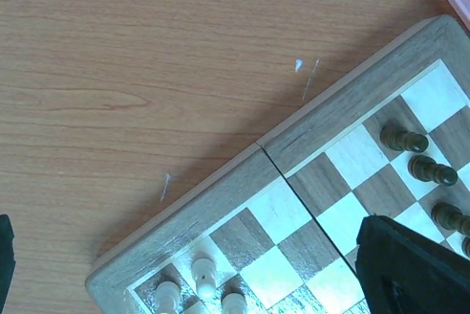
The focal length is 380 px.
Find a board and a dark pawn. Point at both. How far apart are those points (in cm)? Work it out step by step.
Board: pixel (276, 217), depth: about 23.2 cm
Dark pawn: pixel (422, 167), depth: about 21.9 cm
Offset in the image plane: about 9.0 cm
Depth offset = 23.2 - 21.9 = 1.3 cm
Total distance = sqrt(offset in the image plane^2 + depth offset^2) = sqrt(9.0^2 + 1.3^2) = 9.1 cm
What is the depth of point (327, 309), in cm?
23.5
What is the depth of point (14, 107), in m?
0.25
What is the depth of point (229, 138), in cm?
25.5
